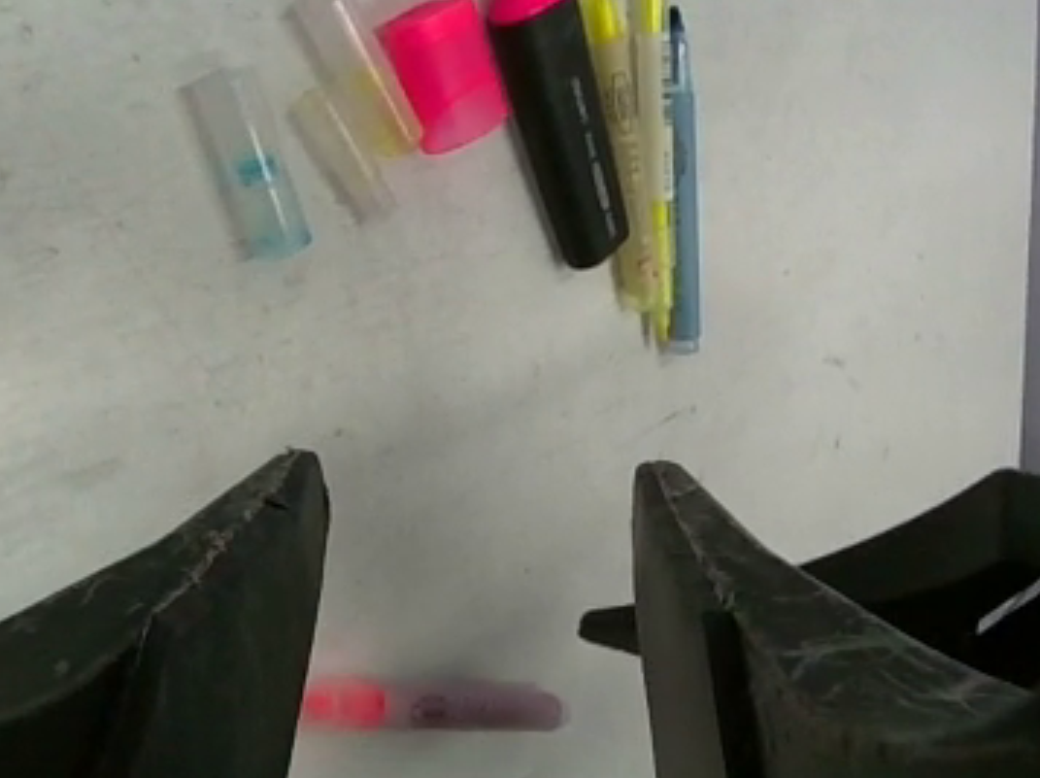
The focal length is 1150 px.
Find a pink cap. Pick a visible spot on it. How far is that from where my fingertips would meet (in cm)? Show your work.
Where the fingertips would meet: pixel (473, 486), depth ≈ 14.9 cm
Pink cap: pixel (435, 42), depth ≈ 25.8 cm
Ahead = object depth − fingertip depth = 25.8 − 14.9 = 10.9 cm
Right of the fingertips ≈ -1.2 cm
Down from the fingertips ≈ -8.8 cm
Straight-line distance = √(ahead² + right² + down²) = √(10.9² + (-1.2)² + (-8.8)²) = 14.1 cm
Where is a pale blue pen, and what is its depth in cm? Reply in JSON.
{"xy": [683, 106], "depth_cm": 34.1}
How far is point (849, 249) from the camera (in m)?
0.458
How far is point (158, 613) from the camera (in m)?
0.092
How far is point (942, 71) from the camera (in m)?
0.503
